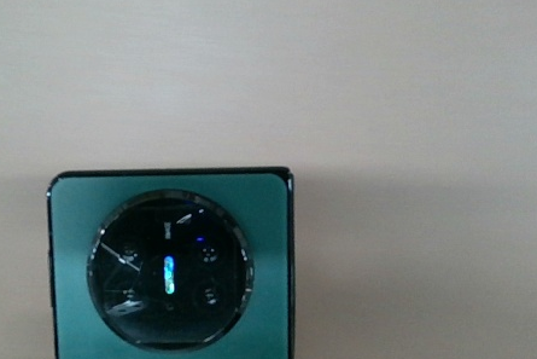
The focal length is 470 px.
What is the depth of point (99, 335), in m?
0.131
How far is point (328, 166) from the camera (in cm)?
23.1
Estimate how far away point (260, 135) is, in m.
0.228
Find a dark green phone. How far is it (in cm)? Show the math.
Location: (170, 261)
Edge pixels: (55, 332), (290, 328)
Size in the image = sqrt((290 - 55)**2 + (332 - 328)**2) = 235 px
Actual size ~ 6.6 cm
Distance = focal length * actual size / size in the image = 470 * 6.6 / 235 = 13.2 cm
